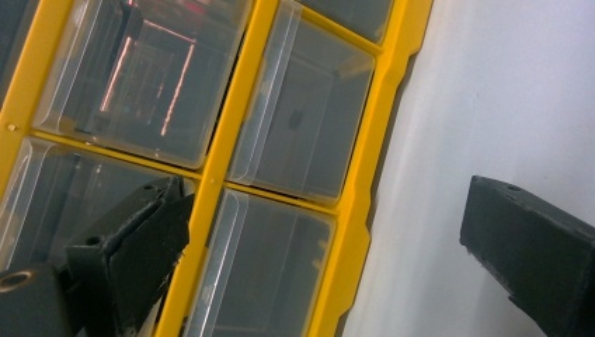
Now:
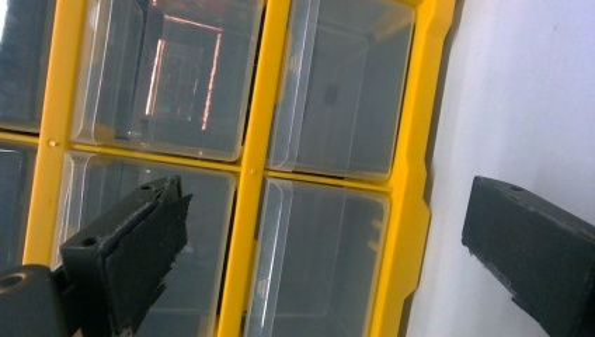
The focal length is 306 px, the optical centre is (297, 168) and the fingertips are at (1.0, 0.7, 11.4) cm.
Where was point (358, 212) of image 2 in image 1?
[307, 231]
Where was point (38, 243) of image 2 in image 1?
out of view
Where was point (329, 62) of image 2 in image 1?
[297, 91]
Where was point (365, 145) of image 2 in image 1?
[320, 170]
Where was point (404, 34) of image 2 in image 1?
[365, 77]
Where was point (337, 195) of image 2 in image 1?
[289, 213]
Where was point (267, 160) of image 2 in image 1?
[228, 172]
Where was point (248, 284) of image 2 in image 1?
[194, 290]
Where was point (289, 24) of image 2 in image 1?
[265, 52]
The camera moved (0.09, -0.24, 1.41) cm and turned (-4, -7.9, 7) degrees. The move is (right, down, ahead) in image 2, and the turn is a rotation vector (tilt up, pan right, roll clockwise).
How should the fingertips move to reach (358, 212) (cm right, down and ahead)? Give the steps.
Same point in image 1: (307, 231)
Lens distortion: small
With the camera's turn undone = (307, 231) rotated by (4, 7.9, -7) degrees = (356, 206)
Shift in y = 206 − 212 = -6 px, too small to triangulate
Depth ≈ 19.1 cm
Right of the camera = (x − centre x) × depth ÷ focal length = (358 − 297) × 19.1 ÷ 306 = 3.8 cm
Down from the camera = (y − centre y) × depth ÷ focal length = (212 − 168) × 19.1 ÷ 306 = 2.7 cm
From the fingertips = (right, down, depth) − fingertips = (3.8, 2.7, 19.1) − (1.0, 0.7, 11.4) = (2.8, 2.0, 7.7) cm
If I closed now, would that point be between the fingertips? no
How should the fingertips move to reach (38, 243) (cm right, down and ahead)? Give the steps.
Same point in image 1: out of view, so can't triangulate
Depth ≈ 14.0 cm
Right of the camera ≈ -12.0 cm
Down from the camera ≈ 3.5 cm
From the fingertips = (right, down, depth) − fingertips = (-12.0, 3.5, 14.0) − (1.0, 0.7, 11.4) = (-13.0, 2.8, 2.6) cm
If I closed now, would that point be between the fingertips? no
